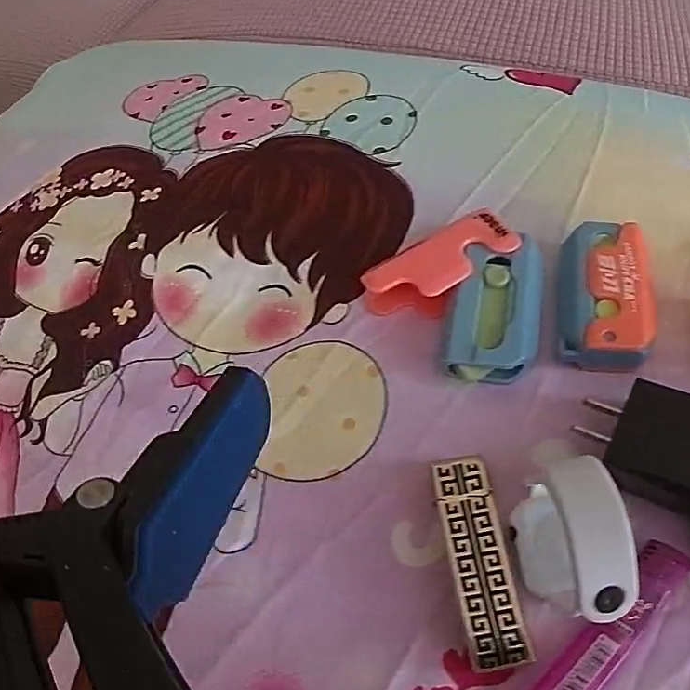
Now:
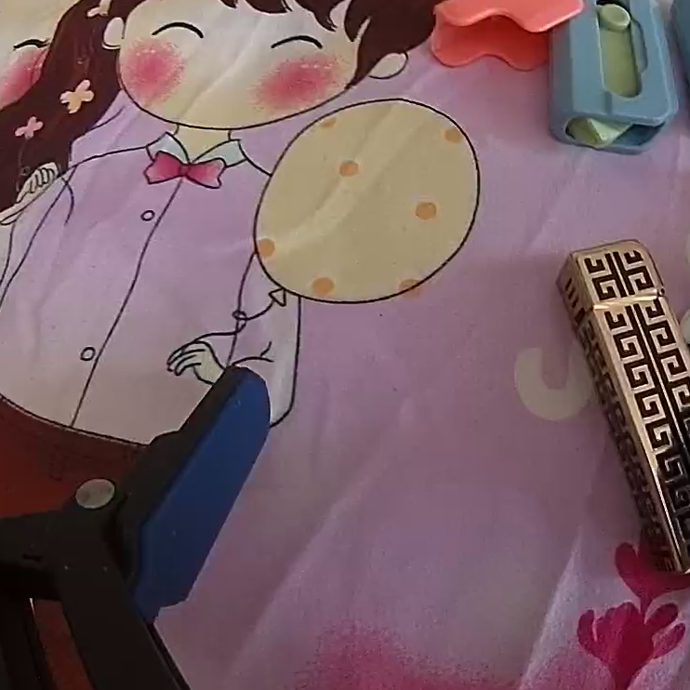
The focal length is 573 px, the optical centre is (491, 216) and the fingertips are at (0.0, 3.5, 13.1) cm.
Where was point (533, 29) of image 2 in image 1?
[429, 294]
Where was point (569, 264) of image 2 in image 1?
[430, 470]
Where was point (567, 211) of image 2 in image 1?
[443, 429]
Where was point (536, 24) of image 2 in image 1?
[431, 290]
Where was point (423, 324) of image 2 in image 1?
[338, 499]
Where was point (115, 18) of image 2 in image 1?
[149, 254]
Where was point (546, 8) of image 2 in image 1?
[442, 275]
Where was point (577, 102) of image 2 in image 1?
[451, 354]
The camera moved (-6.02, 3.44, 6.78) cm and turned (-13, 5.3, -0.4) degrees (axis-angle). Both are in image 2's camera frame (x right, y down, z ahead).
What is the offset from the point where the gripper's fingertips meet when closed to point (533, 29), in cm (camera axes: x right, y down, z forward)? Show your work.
Same point in image 1: (429, 294)
Lens distortion: small
With the camera's turn undone = (429, 294) rotated by (13, -5.3, 0.4) degrees = (375, 163)
Disparity in x = 375 − 533 = -158 px
Pixels from centre = 375 − 491 = -116 px
Depth = (focal length × move right − pixels from centre × move ahead) / disparity = (573 × (-6.02) − (-116) × 6.78) / (-158) = (-3449.46 − (-786.48)) / (-158) = -2662.98 / (-158) = 16.9 cm
Right of the camera ≈ 1.3 cm
Down from the camera ≈ -5.7 cm
Offset = (right, down, depth) − fingertips = (1.3, -5.7, 16.9) − (0.0, 3.5, 13.1) = (1.3, -9.2, 3.8) cm
Would the fingertips close on that exact spot? no
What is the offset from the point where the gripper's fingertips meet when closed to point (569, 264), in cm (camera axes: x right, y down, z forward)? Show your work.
Same point in image 1: (430, 470)
Lens distortion: noticeable, but triangulation still works here
With the camera's turn undone = (430, 470) rotated by (13, -5.3, 0.4) degrees = (380, 328)
Disparity in x = 380 − 569 = -189 px
Pixels from centre = 380 − 491 = -111 px
Depth = (focal length × move right − pixels from centre × move ahead) / disparity = (573 × (-6.02) − (-111) × 6.78) / (-189) = (-3449.46 − (-752.58)) / (-189) = -2696.88 / (-189) = 14.3 cm
Right of the camera = (x − centre x) × depth / focal length = (569 − 491) × 14.3 / 573 = 1.9 cm
Down from the camera = (y − centre y) × depth / focal length = (264 − 216) × 14.3 / 573 = 1.2 cm
Offset = (right, down, depth) − fingertips = (1.9, 1.2, 14.3) − (0.0, 3.5, 13.1) = (1.9, -2.3, 1.2) cm
Would the fingertips close on that exact spot? no
